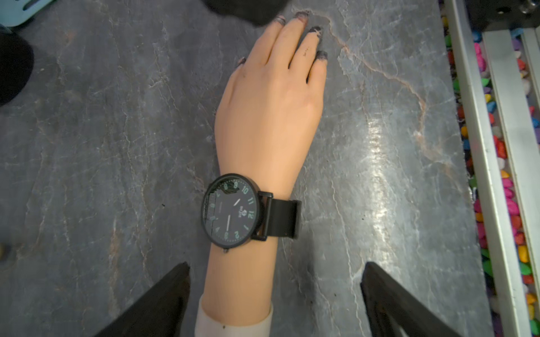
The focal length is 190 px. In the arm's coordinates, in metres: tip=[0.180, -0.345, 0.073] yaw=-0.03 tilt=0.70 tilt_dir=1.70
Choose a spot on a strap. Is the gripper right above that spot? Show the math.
Strap: pixel (283, 209)
Spot straight below the gripper: (282, 250)
Offset right in the image ~ 0.004 m
Offset up in the image ~ 0.029 m
Image right, in the arm's axes = (cos(yaw), sin(yaw)) = (cos(-0.03), sin(-0.03)) = (1.000, -0.030)
Image up, in the arm's axes = (-sin(yaw), cos(yaw)) = (0.030, 1.000)
Move = offset right * image right + offset up * image up = 0.004 * (1.000, -0.030) + 0.029 * (0.030, 1.000) = (0.005, 0.029) m
Target = tip + move = (0.180, -0.345) + (0.005, 0.029) = (0.185, -0.316) m
Distance to move = sqrt(0.005**2 + 0.029**2) = 0.029 m
Lined up (within 0.02 m)? 0.029 >= 0.02, so no
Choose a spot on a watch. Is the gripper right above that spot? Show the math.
Watch: pixel (242, 214)
Spot straight below the gripper: (282, 250)
Offset right in the image ~ -0.020 m
Offset up in the image ~ 0.026 m
Image right, in the arm's axes = (cos(yaw), sin(yaw)) = (cos(-0.03), sin(-0.03)) = (1.000, -0.030)
Image up, in the arm's axes = (-sin(yaw), cos(yaw)) = (0.030, 1.000)
Move = offset right * image right + offset up * image up = -0.020 * (1.000, -0.030) + 0.026 * (0.030, 1.000) = (-0.019, 0.027) m
Target = tip + move = (0.180, -0.345) + (-0.019, 0.027) = (0.161, -0.318) m
Distance to move = sqrt((-0.019)**2 + 0.027**2) = 0.033 m
Lined up (within 0.02 m)? 0.033 >= 0.02, so no
